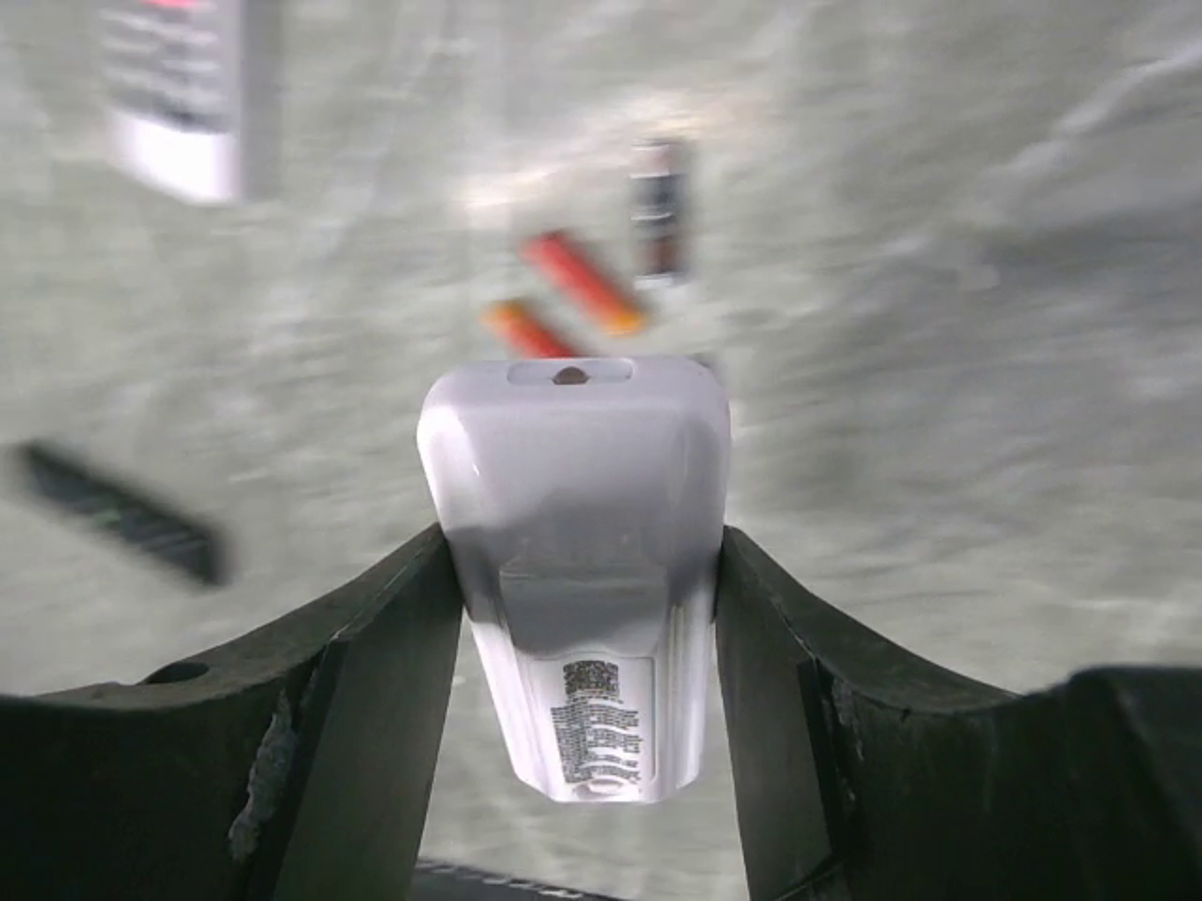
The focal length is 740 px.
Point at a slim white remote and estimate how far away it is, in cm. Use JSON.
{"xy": [577, 470], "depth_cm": 11.5}
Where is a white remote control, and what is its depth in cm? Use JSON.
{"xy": [190, 64], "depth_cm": 26.1}
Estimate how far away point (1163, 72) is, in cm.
16.8
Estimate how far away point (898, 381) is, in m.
0.22
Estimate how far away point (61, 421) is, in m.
0.42
